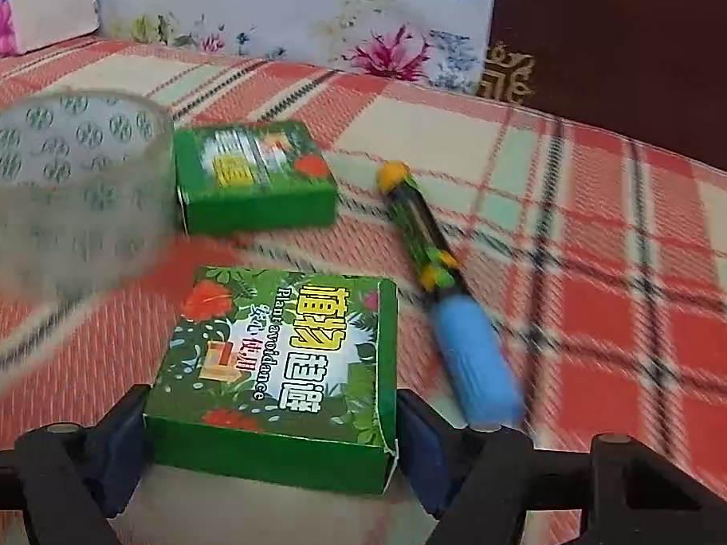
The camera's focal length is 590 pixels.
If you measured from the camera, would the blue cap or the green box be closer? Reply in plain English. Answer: Looks like the green box.
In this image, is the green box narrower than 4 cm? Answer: no
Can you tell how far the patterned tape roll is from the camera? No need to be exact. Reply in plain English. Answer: About 17 cm from the camera.
